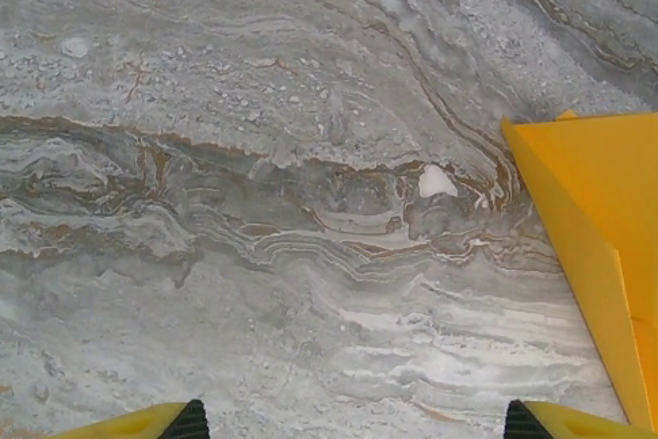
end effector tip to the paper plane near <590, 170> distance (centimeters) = 21.4
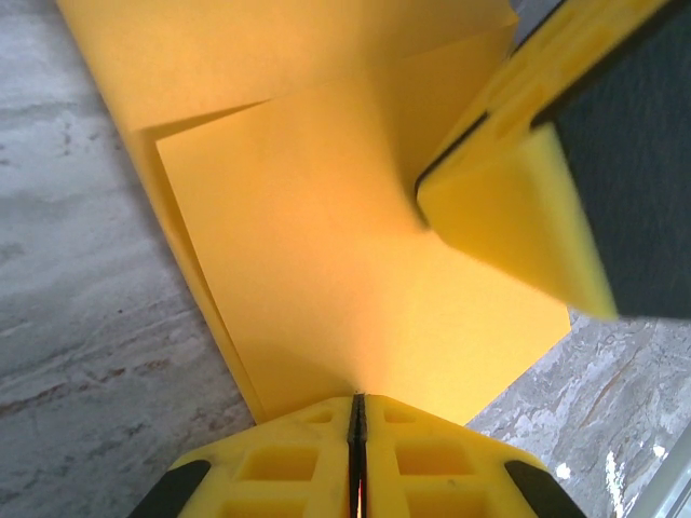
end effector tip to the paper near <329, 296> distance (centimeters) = 2.9
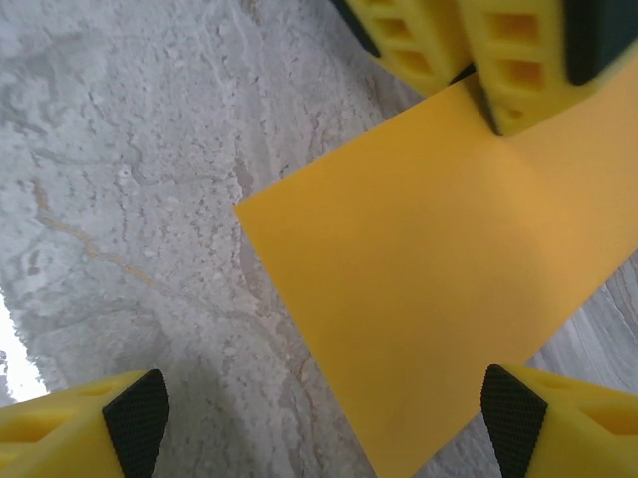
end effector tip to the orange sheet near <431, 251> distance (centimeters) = 4.6
